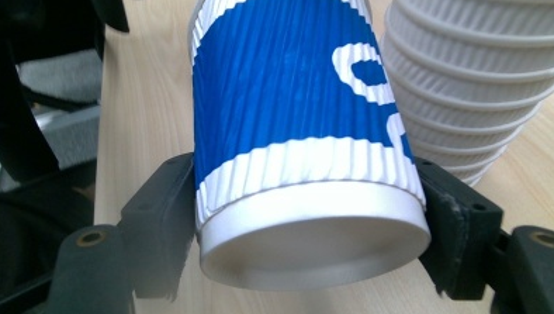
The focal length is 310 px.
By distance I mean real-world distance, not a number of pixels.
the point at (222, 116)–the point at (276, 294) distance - 126 mm
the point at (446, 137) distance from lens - 147 mm
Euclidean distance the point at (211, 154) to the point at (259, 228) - 20 mm
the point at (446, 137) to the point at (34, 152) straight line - 491 mm
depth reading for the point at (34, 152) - 408 mm
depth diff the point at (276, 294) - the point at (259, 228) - 107 mm
